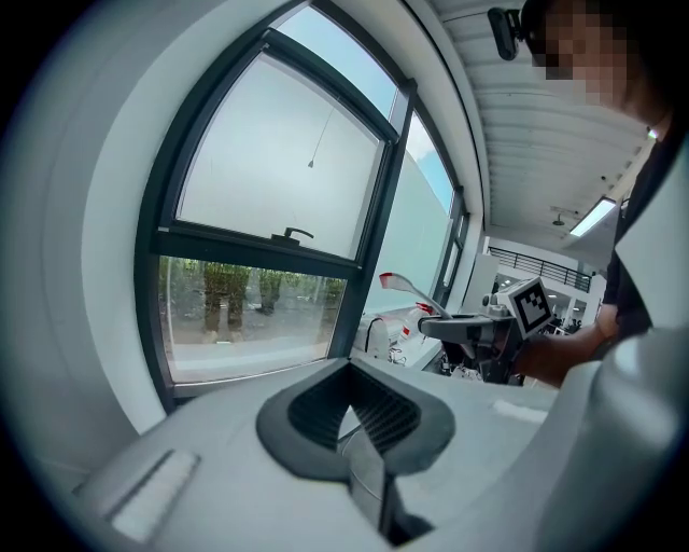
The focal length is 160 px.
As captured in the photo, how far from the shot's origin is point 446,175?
5.617 ft

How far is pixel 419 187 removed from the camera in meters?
1.26

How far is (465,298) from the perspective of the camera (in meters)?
2.55

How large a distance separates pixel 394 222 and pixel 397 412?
1180 millimetres

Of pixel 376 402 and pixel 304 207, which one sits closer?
pixel 376 402

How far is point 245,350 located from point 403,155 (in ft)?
4.52

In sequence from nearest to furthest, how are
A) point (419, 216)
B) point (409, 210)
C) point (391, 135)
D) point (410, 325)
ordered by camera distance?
point (391, 135) < point (409, 210) < point (419, 216) < point (410, 325)

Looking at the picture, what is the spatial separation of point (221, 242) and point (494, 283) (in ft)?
11.54

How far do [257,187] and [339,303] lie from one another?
754mm

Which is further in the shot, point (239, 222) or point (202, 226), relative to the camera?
point (239, 222)

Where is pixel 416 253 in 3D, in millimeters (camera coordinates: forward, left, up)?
(1477, -668, 213)

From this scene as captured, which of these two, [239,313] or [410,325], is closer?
[239,313]

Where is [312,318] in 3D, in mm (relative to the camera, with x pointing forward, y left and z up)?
(903, 192, -243)

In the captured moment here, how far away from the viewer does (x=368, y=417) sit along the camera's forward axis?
8.2cm

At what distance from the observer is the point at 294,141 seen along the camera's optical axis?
0.53 metres

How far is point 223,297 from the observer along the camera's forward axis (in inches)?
22.01

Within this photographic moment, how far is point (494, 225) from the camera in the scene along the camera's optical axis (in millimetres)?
2922

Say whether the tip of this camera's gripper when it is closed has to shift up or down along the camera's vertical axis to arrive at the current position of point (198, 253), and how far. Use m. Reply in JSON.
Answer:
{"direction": "up", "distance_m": 0.120}

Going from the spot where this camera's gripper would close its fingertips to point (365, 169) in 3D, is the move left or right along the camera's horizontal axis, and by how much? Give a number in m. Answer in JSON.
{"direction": "right", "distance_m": 0.100}

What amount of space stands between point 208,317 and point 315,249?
1.770 feet

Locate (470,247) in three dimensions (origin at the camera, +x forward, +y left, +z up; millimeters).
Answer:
(2571, -2321, 535)

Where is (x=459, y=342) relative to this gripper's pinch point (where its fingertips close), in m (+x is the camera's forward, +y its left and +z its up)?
(0.081, -0.150, -0.039)

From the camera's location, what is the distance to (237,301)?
0.60 m

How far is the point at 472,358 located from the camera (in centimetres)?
19.8

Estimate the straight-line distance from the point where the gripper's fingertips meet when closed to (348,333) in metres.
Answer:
0.88

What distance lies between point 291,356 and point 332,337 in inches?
11.06

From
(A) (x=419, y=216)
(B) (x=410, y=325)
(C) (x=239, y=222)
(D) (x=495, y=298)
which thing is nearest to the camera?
(D) (x=495, y=298)
